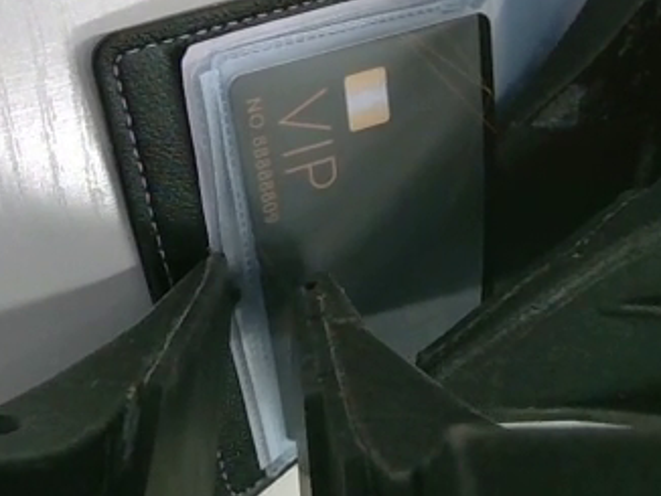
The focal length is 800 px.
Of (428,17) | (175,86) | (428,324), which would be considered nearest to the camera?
(175,86)

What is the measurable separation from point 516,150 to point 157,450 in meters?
0.11

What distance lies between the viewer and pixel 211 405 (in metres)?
0.14

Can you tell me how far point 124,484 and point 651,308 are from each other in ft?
0.32

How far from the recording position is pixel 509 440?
34mm

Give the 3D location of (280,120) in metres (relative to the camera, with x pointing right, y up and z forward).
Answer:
(-0.009, 0.023, 0.144)

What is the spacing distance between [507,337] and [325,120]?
0.05 meters

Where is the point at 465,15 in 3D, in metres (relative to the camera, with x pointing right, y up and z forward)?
(0.028, 0.049, 0.164)

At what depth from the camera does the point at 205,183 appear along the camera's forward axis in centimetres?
14.1

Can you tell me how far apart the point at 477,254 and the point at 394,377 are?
0.10 m

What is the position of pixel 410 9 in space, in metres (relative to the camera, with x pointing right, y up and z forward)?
(0.016, 0.048, 0.157)

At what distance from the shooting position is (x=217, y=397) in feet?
0.49

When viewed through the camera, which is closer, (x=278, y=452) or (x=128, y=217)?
(x=128, y=217)

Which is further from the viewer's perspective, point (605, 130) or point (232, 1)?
point (605, 130)

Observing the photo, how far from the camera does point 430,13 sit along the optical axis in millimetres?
159

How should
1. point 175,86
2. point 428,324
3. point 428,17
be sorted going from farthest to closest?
1. point 428,324
2. point 428,17
3. point 175,86

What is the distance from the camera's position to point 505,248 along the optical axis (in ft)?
0.60

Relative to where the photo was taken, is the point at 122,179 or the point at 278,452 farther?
the point at 278,452

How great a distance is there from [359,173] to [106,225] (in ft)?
0.17

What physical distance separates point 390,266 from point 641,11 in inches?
2.85

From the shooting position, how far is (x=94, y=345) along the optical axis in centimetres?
14.0

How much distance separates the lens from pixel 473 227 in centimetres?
18.1

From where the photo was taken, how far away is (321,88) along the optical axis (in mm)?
147
